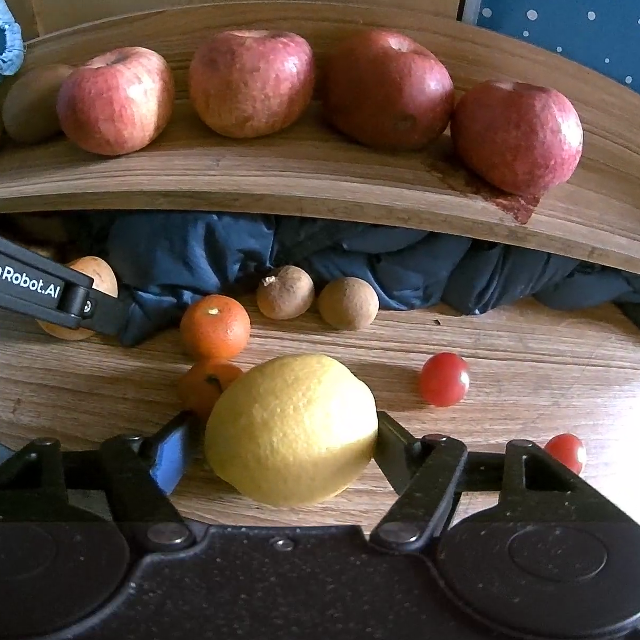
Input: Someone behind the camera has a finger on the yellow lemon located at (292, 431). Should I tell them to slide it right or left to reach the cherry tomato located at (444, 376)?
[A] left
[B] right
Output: [B] right
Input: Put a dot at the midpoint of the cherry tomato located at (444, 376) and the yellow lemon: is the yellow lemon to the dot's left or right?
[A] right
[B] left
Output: [B] left
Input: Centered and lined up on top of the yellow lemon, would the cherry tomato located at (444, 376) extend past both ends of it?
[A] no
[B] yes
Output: [A] no
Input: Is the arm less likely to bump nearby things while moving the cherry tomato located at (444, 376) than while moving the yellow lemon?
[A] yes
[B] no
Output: [A] yes
